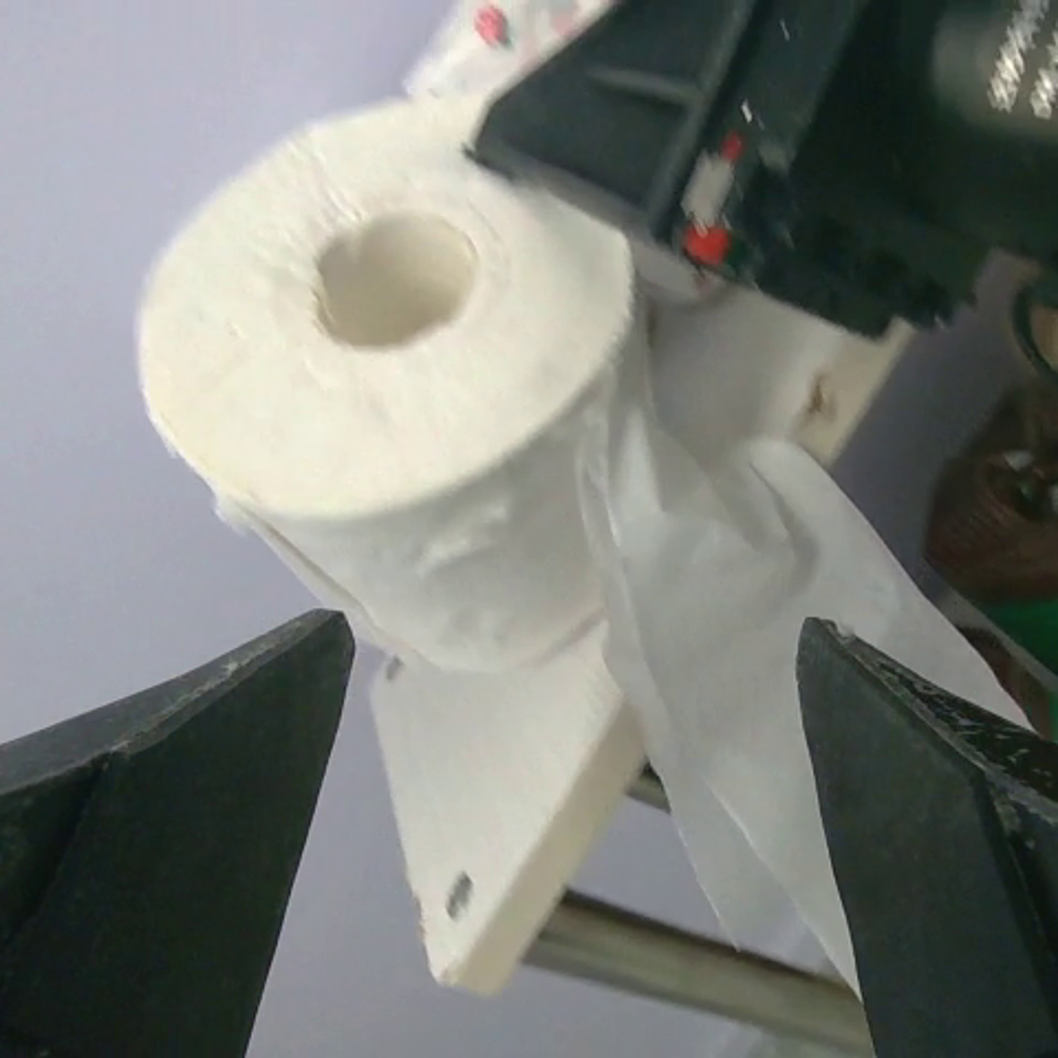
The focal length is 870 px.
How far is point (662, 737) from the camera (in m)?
0.215
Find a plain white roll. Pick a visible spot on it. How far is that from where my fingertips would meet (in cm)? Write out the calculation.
Where the fingertips would meet: at (613, 643), depth ≈ 14.9 cm
Plain white roll: at (384, 331), depth ≈ 20.7 cm
Forward = object depth − fingertip depth = 20.7 − 14.9 = 5.8 cm
Right of the fingertips ≈ -5.5 cm
Down from the fingertips ≈ -6.8 cm
Distance = √(forward² + right² + down²) = √(5.8² + (-5.5)² + (-6.8)²) = 10.5 cm
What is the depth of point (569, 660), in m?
0.266
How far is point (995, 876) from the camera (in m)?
0.079
